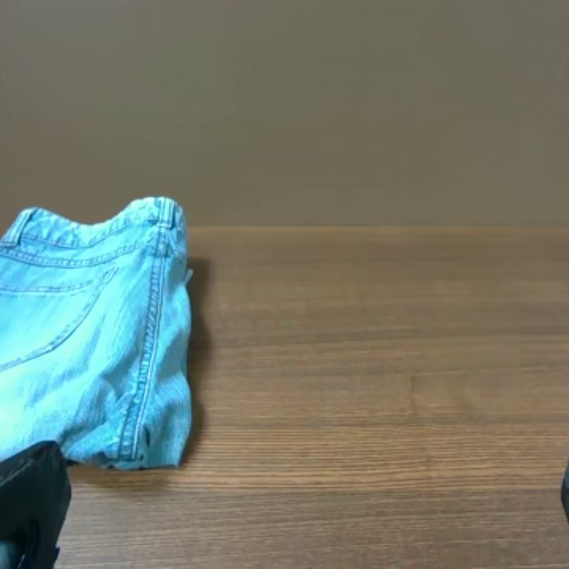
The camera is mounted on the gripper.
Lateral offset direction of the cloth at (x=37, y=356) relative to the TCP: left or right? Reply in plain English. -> Going by the photo, left.
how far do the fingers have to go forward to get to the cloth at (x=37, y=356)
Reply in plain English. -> It's 215 millimeters.
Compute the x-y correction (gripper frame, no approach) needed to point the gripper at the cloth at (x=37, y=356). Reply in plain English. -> It's 190 millimeters left and 121 millimeters down.
